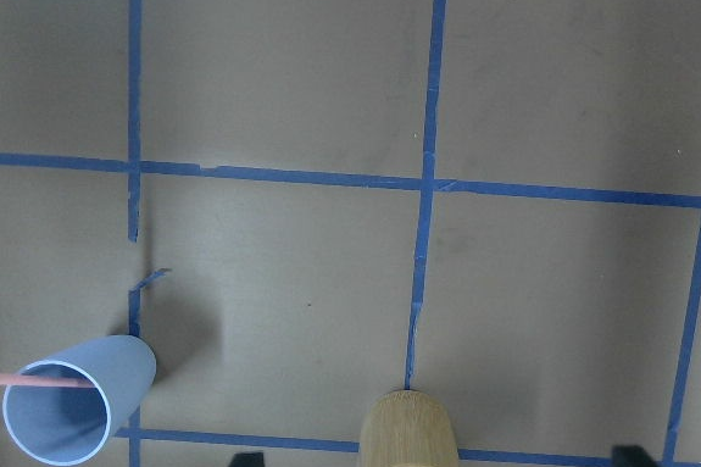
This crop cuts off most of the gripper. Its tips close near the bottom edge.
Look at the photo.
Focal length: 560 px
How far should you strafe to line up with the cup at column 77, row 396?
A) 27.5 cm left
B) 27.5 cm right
A) 27.5 cm left
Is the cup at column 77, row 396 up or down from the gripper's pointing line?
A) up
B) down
B) down
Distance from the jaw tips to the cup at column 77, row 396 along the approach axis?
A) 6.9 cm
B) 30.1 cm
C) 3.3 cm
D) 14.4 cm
B) 30.1 cm
